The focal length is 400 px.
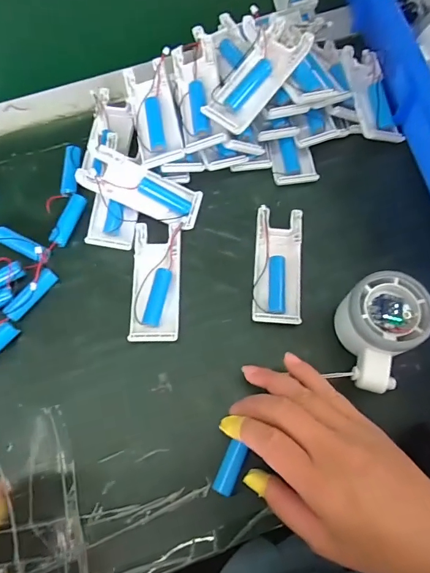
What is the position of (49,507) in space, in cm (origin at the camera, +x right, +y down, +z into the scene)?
(-11.9, 15.9, 28.5)

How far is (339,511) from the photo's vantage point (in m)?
0.225

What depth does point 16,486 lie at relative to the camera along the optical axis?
0.944 ft

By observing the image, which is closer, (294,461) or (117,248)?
(294,461)

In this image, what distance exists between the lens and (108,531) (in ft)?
0.926

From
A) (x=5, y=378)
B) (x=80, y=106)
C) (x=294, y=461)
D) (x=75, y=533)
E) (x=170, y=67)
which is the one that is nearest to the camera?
(x=294, y=461)

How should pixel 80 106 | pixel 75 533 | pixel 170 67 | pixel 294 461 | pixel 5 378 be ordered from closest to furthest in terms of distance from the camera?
pixel 294 461
pixel 75 533
pixel 5 378
pixel 170 67
pixel 80 106

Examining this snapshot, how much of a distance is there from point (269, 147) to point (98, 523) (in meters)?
0.349

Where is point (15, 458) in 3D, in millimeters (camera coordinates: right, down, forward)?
(-149, 128, 296)

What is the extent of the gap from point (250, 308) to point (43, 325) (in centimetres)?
17.4

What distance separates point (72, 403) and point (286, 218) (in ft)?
0.786

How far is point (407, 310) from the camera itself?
0.939 ft

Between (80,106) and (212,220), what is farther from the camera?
(80,106)

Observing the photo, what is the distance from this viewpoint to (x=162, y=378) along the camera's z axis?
318 mm

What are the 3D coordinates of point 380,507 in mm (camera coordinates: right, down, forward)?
(94, 125, 224)

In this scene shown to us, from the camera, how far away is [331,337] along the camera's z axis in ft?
1.069

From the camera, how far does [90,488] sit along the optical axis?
29.2 centimetres

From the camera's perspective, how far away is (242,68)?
341 mm

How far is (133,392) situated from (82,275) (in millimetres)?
112

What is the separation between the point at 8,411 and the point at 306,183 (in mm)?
321

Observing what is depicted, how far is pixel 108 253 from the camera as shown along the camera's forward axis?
1.151 feet

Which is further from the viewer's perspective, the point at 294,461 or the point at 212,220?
the point at 212,220

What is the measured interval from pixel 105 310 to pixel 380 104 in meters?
0.313
